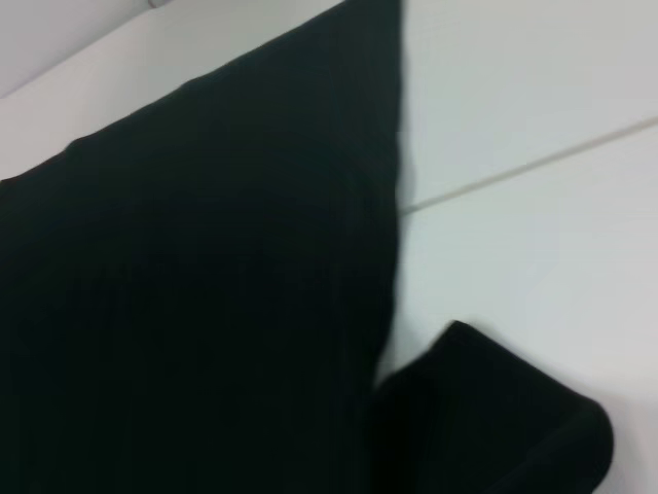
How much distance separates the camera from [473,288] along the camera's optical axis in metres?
0.301

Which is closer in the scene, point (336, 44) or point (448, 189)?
point (448, 189)

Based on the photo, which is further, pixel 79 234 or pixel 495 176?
pixel 79 234

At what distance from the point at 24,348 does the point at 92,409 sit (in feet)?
0.411

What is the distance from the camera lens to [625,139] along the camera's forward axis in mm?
313

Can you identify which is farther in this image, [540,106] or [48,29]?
[48,29]

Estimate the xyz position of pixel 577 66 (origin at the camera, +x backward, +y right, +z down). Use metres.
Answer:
(-0.365, 0.140, -0.106)

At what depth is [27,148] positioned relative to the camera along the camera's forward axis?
79.7cm

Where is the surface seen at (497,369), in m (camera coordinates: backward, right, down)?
(-0.270, 0.070, 0.052)

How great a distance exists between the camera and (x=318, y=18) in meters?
0.594

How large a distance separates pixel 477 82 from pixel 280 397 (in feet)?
0.767

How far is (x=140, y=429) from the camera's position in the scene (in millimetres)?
359

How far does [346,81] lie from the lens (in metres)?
0.489

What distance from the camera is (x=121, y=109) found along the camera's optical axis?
71.0cm

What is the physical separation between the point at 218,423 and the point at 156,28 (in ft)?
2.194

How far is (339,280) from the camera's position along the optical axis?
1.155 ft

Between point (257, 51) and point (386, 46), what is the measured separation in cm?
17.2
